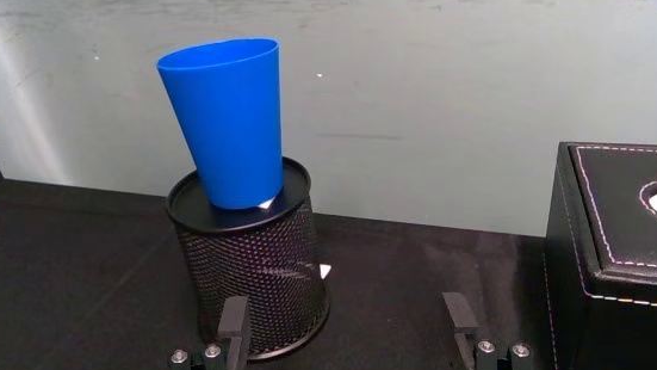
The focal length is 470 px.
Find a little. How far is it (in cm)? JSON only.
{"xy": [229, 123], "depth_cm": 22.7}
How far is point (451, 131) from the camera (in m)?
0.621
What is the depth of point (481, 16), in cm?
54.1
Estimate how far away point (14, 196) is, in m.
0.517
